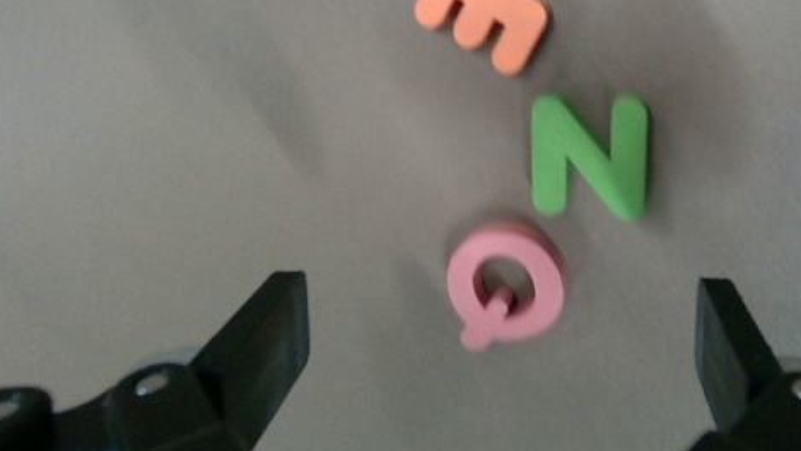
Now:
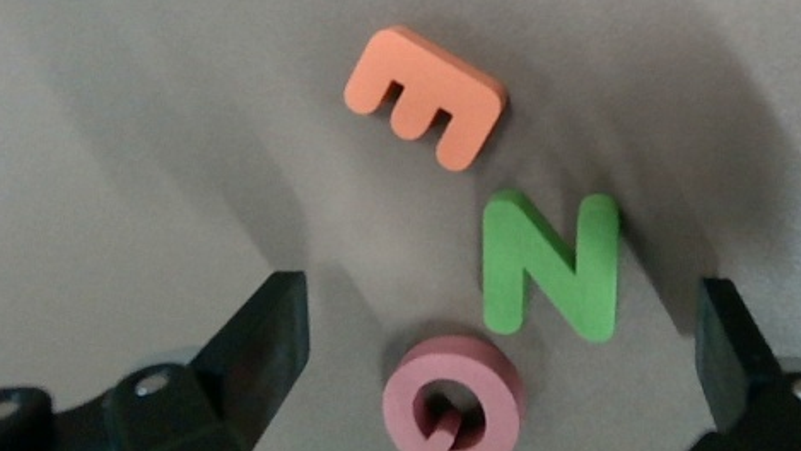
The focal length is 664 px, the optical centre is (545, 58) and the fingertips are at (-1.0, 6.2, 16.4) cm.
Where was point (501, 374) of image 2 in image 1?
[548, 251]
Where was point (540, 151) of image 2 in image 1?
[579, 56]
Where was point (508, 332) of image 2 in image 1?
[553, 213]
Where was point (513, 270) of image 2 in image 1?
[557, 160]
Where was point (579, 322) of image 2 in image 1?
[615, 203]
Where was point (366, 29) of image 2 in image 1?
out of view
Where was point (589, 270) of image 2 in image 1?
[623, 158]
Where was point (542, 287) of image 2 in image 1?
[582, 173]
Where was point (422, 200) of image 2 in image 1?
[479, 102]
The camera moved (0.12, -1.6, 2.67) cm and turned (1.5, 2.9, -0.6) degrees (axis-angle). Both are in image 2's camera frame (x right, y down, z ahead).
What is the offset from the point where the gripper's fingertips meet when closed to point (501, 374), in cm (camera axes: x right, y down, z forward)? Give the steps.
In image 1: (548, 251)
Lens distortion: small
Corrected for the turn = (548, 251) rotated by (-1.5, -2.9, 0.6) degrees = (512, 270)
Parallax in y = 270 − 374 = -104 px
Pixels from centre = 270 − 58 = 212 px
Depth = (focal length × move down − pixels from centre × move ahead) / parallax = (664 × (-1.6) − 212 × 2.67) / (-104) = (-1062.4 − 566.04) / (-104) = -1628.44 / (-104) = 15.7 cm
Right of the camera = (x − centre x) × depth / focal length = (501 − 545) × 15.7 / 664 = -1.0 cm
Down from the camera = (y − centre y) × depth / focal length = (374 − 58) × 15.7 / 664 = 7.5 cm
From the fingertips = (right, down, depth) − fingertips = (-1.0, 7.5, 15.7) − (-1.0, 6.2, 16.4) = (0.0, 1.3, -0.7) cm
Between the fingers? maybe
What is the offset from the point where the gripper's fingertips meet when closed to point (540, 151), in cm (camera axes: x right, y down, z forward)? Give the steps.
In image 1: (579, 56)
Lens distortion: small
Corrected for the turn = (579, 56) rotated by (-1.5, -2.9, 0.6) degrees = (545, 74)
Parallax in y = 74 − 151 = -77 px
Pixels from centre = 74 − 58 = 16 px
Depth = (focal length × move down − pixels from centre × move ahead) / parallax = (664 × (-1.6) − 16 × 2.67) / (-77) = (-1062.4 − 42.72) / (-77) = -1105.12 / (-77) = 14.4 cm
Right of the camera = (x − centre x) × depth / focal length = (540 − 545) × 14.4 / 664 = -0.1 cm
Down from the camera = (y − centre y) × depth / focal length = (151 − 58) × 14.4 / 664 = 2.0 cm
From the fingertips = (right, down, depth) − fingertips = (-0.1, 2.0, 14.4) − (-1.0, 6.2, 16.4) = (0.9, -4.2, -2.0) cm
Between the fingers? no
